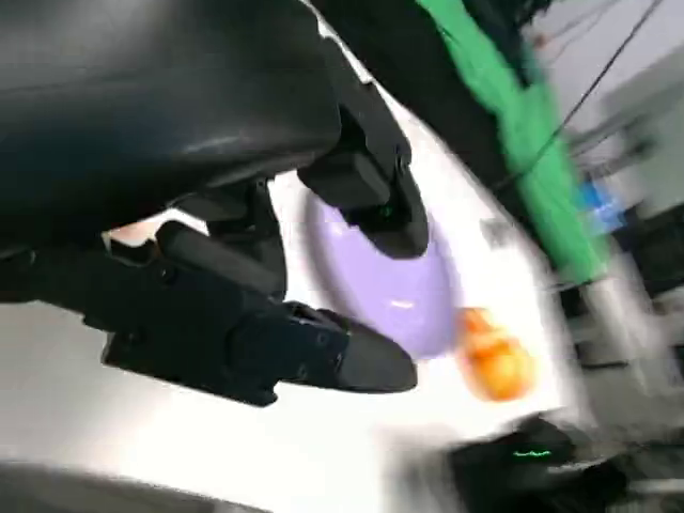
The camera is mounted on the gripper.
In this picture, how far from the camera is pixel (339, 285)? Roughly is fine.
~32 centimeters
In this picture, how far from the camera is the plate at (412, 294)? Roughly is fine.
~41 centimeters
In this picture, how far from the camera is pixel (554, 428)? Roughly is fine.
~28 centimeters
